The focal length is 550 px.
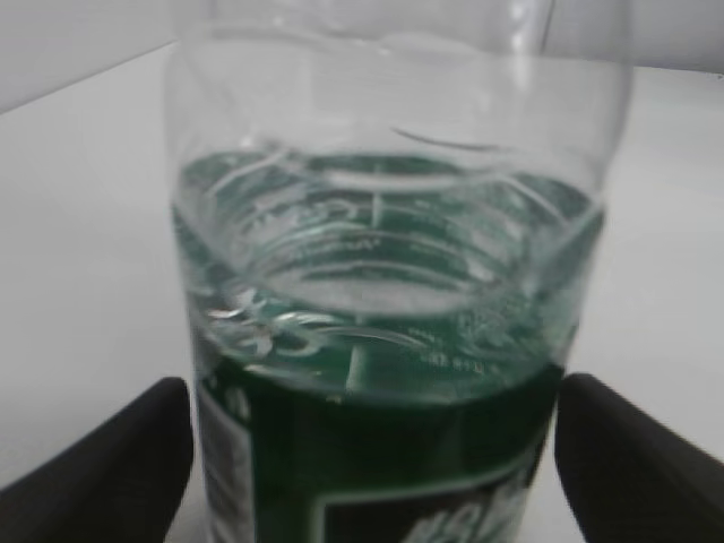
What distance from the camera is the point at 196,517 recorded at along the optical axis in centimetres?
14.5

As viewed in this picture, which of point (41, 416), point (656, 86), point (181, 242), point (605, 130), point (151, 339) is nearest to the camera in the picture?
point (41, 416)

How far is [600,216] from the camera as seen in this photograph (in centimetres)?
30.2

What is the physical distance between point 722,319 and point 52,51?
0.459 m

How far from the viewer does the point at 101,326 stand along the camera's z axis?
205 mm

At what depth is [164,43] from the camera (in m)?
0.578

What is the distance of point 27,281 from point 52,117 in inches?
7.74

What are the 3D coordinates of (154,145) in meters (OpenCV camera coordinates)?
(-0.129, -0.067, 0.349)

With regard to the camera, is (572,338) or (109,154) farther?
(109,154)

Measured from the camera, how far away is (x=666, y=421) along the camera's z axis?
183mm

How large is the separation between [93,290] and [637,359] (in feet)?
0.693

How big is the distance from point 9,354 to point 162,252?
0.074 metres

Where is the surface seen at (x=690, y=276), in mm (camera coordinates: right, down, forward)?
(152, 11, 259)

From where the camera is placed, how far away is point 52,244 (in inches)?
9.80

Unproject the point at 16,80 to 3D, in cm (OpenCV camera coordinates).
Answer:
(-23.8, -11.9, 38.7)

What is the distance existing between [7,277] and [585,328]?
233 mm

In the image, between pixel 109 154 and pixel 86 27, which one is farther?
pixel 86 27

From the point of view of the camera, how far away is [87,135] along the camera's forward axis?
35.6 cm

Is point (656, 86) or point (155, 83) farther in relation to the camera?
point (656, 86)

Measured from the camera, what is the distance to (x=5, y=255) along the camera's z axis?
24.0 centimetres

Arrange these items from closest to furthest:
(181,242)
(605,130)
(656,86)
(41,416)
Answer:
(41,416), (181,242), (605,130), (656,86)

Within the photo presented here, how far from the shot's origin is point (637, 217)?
30.7 cm

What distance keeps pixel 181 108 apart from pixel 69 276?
200mm
